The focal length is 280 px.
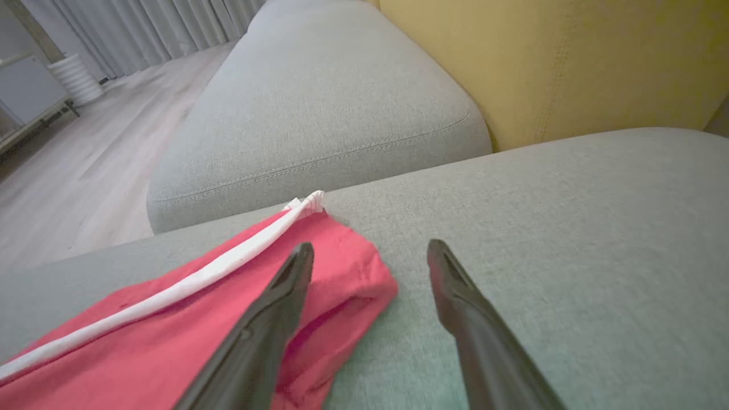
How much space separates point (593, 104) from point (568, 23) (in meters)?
0.105

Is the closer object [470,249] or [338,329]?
[338,329]

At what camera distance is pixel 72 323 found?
0.186 metres

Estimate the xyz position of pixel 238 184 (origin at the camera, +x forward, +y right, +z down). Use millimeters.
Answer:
(403, -182, -63)

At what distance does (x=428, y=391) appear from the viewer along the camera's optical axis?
140 millimetres

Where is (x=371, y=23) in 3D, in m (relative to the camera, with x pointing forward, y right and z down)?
(0.772, 0.018, -0.570)

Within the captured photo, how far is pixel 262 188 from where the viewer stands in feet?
1.322

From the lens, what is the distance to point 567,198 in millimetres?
213

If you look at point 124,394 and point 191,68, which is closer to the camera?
point 124,394

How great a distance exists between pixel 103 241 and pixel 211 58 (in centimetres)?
225.2

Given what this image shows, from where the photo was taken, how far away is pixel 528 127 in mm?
389

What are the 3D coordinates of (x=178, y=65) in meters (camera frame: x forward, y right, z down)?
(2.592, -1.759, -1.537)

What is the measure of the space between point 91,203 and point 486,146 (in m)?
1.521

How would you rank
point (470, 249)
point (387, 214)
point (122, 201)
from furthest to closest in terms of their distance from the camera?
point (122, 201) > point (387, 214) > point (470, 249)

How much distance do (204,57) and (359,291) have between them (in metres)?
3.280

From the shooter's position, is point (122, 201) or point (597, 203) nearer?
point (597, 203)

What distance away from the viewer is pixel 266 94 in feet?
1.658

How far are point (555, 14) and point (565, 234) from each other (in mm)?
263

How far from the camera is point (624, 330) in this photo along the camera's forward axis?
0.468 ft

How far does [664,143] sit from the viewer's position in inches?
9.81

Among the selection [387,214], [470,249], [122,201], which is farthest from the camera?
[122,201]

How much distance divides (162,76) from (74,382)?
3153mm

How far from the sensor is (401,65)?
0.519 m
